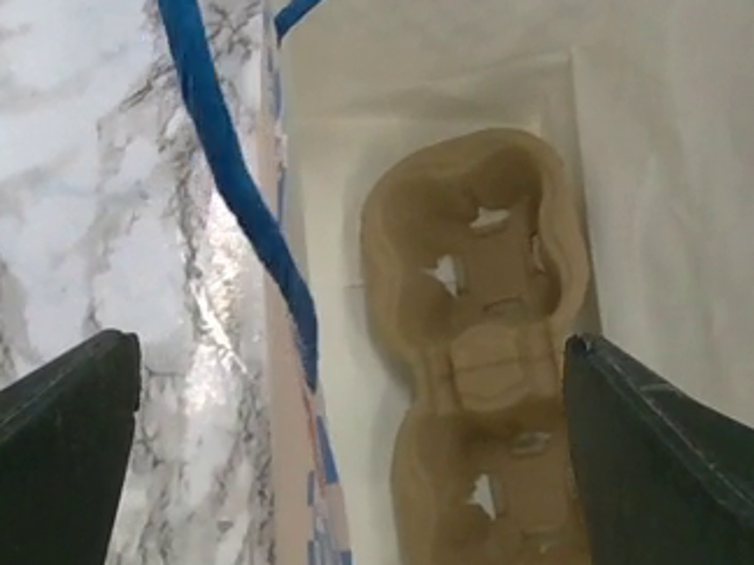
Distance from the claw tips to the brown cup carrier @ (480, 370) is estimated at 26 centimetres.
